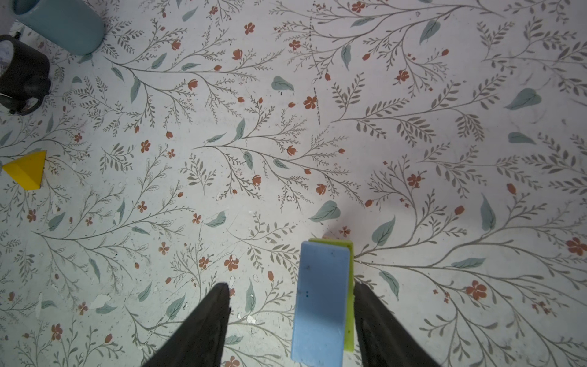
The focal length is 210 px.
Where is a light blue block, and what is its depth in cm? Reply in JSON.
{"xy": [323, 276], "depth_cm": 11.9}
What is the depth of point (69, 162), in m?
0.311
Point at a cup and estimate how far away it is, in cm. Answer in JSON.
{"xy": [64, 20], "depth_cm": 29.3}
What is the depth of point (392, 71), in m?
0.239
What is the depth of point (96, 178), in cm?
29.6
